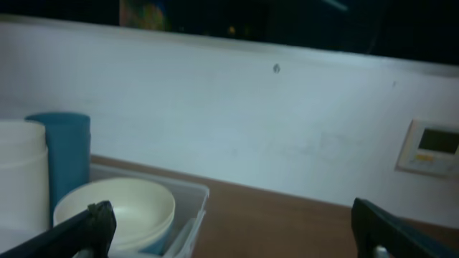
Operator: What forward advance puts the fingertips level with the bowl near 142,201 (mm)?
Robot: 262
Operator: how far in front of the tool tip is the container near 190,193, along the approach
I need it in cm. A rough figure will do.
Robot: 27
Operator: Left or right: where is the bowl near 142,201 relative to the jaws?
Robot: left
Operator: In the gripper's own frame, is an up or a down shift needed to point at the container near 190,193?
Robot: down
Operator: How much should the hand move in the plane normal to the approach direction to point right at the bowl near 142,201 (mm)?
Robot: 159 to the left and 230 down
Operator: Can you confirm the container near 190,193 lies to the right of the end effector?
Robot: nope
